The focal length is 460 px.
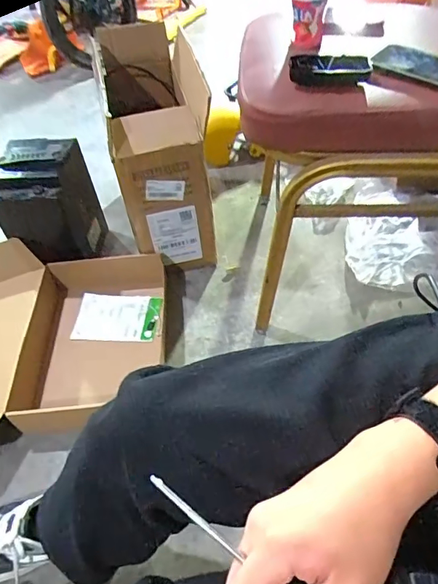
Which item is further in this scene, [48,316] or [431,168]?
[48,316]

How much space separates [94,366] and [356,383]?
0.709 meters

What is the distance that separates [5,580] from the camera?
0.695m

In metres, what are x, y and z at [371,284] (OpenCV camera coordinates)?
(0.346, -0.017, 1.048)

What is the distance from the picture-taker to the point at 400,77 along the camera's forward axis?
0.645 m

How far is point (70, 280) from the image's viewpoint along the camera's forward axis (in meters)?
1.062

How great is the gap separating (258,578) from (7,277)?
97.5 centimetres

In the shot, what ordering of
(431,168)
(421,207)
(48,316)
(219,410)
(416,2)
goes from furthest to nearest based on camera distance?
(416,2), (48,316), (421,207), (431,168), (219,410)

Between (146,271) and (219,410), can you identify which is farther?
(146,271)

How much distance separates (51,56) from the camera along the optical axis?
4.835ft

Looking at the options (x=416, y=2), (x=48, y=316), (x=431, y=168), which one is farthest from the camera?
(x=416, y=2)

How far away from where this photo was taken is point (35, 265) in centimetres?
103.2

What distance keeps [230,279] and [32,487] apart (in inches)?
22.94

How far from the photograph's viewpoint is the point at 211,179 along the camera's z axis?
1.354m

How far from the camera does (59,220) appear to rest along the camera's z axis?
0.994m

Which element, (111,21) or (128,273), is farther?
(111,21)

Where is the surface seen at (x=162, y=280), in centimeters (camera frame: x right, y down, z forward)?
(-13.7, -2.8, 112.4)

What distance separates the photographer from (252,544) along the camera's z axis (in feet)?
0.811

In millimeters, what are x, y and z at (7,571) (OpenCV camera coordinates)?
(-306, 404, 666)

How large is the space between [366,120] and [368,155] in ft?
0.160

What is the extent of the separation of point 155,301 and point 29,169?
37.7cm

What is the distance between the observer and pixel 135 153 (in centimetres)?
84.1

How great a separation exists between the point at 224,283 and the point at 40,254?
1.427ft
